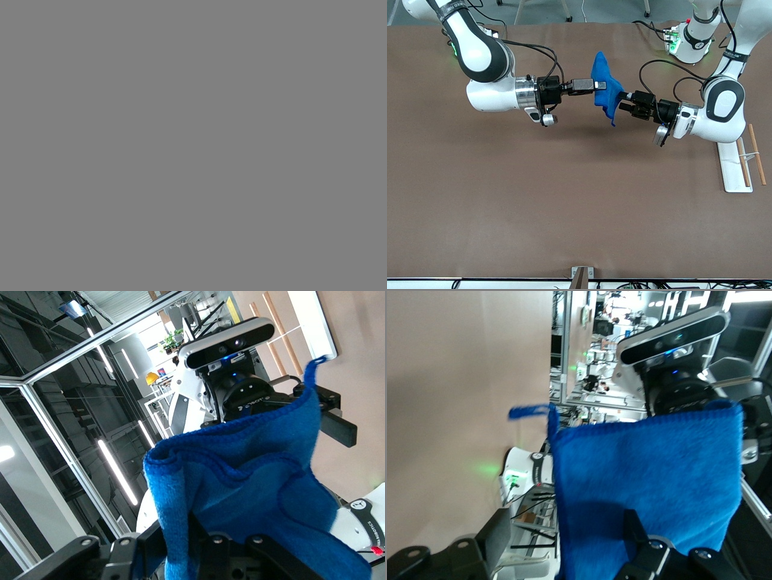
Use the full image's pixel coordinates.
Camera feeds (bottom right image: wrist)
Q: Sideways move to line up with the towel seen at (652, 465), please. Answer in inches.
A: 2.2 in to the right.
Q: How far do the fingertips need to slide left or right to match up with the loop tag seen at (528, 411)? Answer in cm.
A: 2.4 cm to the left.
